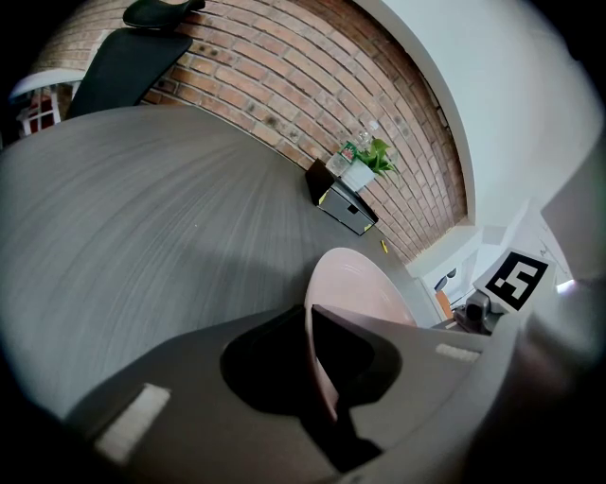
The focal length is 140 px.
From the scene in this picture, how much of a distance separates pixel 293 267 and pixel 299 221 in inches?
4.17

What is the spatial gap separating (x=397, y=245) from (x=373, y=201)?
1.673ft

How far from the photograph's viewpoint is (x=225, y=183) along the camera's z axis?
183 millimetres

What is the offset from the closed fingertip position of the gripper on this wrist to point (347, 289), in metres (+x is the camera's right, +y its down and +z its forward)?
(0.051, 0.017, 0.075)

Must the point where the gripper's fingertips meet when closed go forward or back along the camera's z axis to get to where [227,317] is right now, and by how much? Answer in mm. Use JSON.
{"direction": "back", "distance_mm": 22}

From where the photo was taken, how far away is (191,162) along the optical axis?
0.531 ft

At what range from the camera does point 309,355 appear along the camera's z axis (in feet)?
0.30

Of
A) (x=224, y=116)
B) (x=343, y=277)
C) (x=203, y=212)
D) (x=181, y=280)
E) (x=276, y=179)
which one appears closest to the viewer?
(x=181, y=280)

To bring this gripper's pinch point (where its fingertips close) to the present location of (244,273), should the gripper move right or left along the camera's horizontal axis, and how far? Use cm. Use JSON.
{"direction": "left", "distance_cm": 6.1}

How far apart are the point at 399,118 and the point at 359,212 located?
0.51 meters

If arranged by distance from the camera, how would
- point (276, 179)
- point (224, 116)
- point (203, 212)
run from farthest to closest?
point (224, 116), point (276, 179), point (203, 212)

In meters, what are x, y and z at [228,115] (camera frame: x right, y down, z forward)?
(-0.276, -0.453, 0.393)

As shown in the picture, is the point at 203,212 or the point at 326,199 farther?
the point at 326,199

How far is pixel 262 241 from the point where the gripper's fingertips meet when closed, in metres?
0.09

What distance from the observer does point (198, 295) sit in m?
0.08

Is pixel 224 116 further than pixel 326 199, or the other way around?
pixel 224 116

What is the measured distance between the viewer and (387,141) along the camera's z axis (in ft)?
1.66

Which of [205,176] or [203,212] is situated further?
[205,176]

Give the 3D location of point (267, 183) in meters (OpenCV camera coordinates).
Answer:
(-0.072, -0.109, 0.270)

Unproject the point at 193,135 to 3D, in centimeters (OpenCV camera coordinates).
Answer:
(-22.4, -21.0, 21.0)

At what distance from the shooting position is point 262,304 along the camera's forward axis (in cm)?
11.2

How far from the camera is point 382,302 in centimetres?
21.2

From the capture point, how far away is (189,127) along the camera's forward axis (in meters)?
0.22

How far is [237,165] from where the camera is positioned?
24.0 centimetres

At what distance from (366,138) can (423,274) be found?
125.8 centimetres

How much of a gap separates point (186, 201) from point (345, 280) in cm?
21.7

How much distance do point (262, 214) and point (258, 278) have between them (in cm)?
10.0
